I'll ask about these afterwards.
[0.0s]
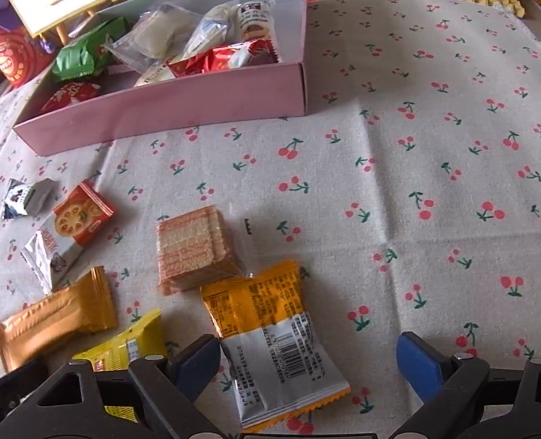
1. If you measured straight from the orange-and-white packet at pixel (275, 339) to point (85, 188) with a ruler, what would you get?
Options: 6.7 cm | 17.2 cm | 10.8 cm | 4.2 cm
17.2 cm
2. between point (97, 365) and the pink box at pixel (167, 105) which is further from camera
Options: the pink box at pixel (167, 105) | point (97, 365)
the pink box at pixel (167, 105)
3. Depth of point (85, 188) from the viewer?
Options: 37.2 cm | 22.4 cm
22.4 cm
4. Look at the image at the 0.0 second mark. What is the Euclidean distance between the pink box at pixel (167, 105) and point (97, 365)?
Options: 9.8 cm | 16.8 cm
16.8 cm
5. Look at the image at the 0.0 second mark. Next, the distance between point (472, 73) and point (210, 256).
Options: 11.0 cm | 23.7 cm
23.7 cm
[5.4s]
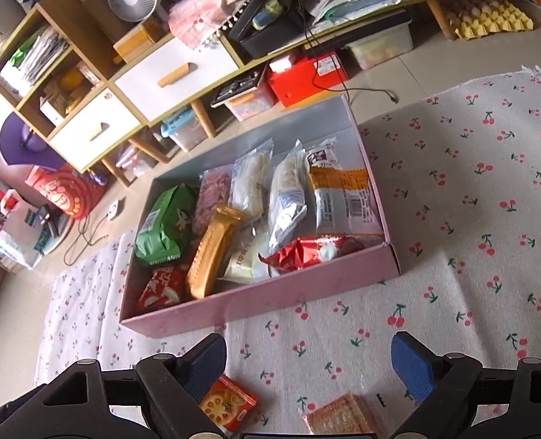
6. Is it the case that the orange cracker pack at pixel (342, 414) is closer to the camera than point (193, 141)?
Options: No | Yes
Yes
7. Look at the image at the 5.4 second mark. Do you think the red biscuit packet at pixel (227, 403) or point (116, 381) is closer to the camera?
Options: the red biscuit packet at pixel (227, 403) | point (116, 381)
point (116, 381)
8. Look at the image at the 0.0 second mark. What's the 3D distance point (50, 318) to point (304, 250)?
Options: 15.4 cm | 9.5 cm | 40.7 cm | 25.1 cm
15.4 cm
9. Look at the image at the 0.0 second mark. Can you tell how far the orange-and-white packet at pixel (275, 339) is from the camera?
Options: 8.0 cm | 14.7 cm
14.7 cm
